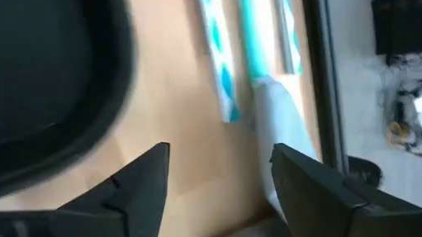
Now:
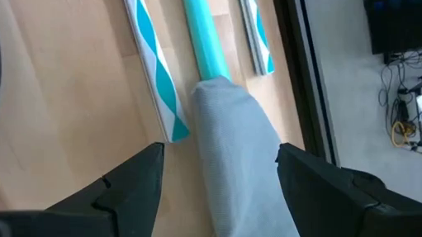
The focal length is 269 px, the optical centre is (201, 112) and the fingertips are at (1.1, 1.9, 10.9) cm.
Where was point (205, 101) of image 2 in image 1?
[259, 95]
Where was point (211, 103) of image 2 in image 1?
[262, 97]
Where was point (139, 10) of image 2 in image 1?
[213, 23]
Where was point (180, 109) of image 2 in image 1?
[236, 98]
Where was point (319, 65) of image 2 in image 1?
[336, 68]
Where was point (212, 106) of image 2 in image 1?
[263, 99]
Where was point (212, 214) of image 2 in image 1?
[261, 177]
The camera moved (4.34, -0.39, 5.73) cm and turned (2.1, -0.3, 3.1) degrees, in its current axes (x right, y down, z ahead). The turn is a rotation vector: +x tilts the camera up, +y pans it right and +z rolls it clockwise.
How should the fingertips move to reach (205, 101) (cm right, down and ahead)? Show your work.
Same point in image 1: (259, 95)
Lens distortion: small
Without the rotation = (259, 95) rotated by (-2.1, 0.3, -3.1) degrees = (260, 102)
Parallax in x = 260 − 205 = 55 px
Pixels from centre = 260 − 201 = 59 px
Depth = (focal length × move right − pixels from centre × move ahead) / parallax = (269 × 4.34 − 59 × 5.73) / 55 = (1167.46 − 338.07) / 55 = 829.39 / 55 = 15.1 cm
Right of the camera = (x − centre x) × depth / focal length = (205 − 201) × 15.1 / 269 = 0.2 cm
Down from the camera = (y − centre y) × depth / focal length = (101 − 112) × 15.1 / 269 = -0.6 cm
From the fingertips = (right, down, depth) − fingertips = (0.2, -0.6, 15.1) − (1.1, 1.9, 10.9) = (-0.9, -2.5, 4.2) cm
Would the fingertips close on that exact spot? no
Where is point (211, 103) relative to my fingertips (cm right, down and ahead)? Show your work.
Same point in image 1: (262, 97)
Lens distortion: small
Without the rotation = (262, 97) rotated by (-2.1, 0.3, -3.1) degrees = (263, 104)
Parallax in x = 263 − 211 = 52 px
Pixels from centre = 263 − 201 = 62 px
Depth = (focal length × move right − pixels from centre × move ahead) / parallax = (269 × 4.34 − 62 × 5.73) / 52 = (1167.46 − 355.26) / 52 = 812.2 / 52 = 15.6 cm
Right of the camera = (x − centre x) × depth / focal length = (211 − 201) × 15.6 / 269 = 0.6 cm
Down from the camera = (y − centre y) × depth / focal length = (103 − 112) × 15.6 / 269 = -0.5 cm
From the fingertips = (right, down, depth) − fingertips = (0.6, -0.5, 15.6) − (1.1, 1.9, 10.9) = (-0.5, -2.4, 4.7) cm
Would the fingertips close on that exact spot? no
